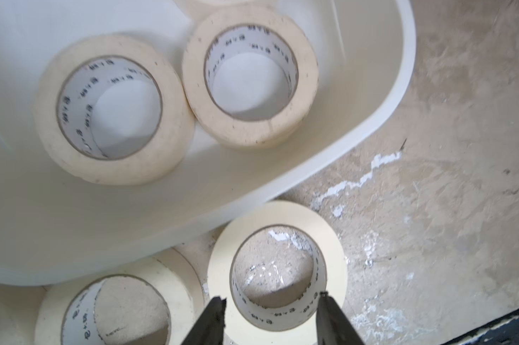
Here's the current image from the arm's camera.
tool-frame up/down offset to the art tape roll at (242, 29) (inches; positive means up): 4.0
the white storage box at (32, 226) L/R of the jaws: left
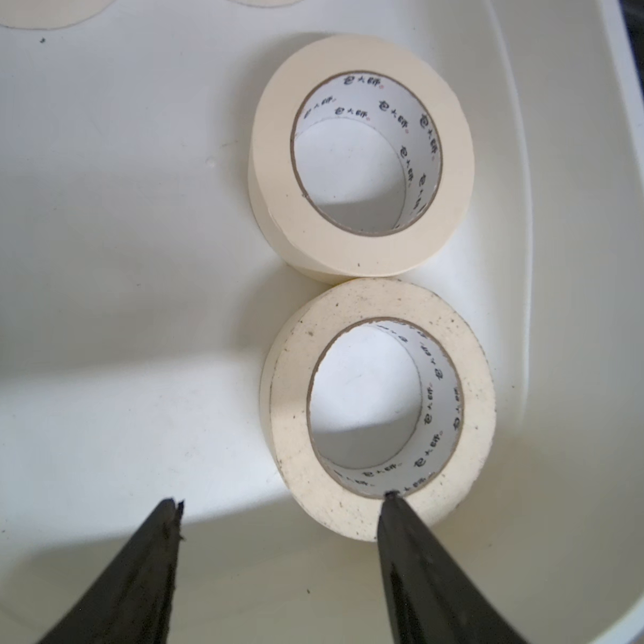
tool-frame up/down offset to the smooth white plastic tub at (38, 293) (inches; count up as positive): 0.6
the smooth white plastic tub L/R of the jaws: left
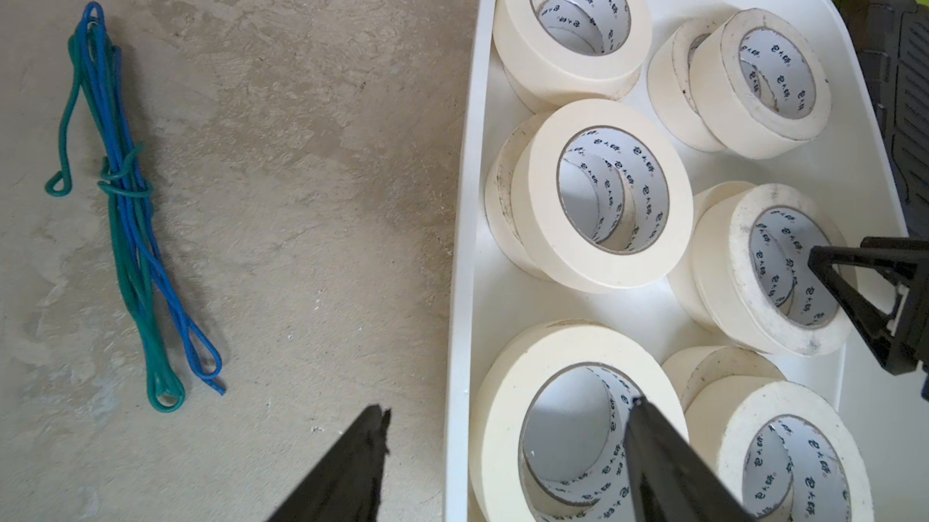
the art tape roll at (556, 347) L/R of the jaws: right
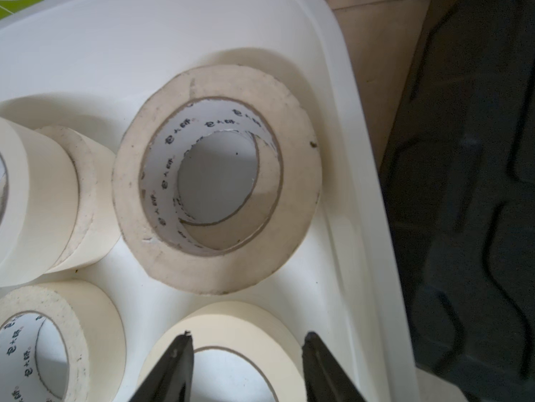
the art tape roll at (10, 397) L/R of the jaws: left
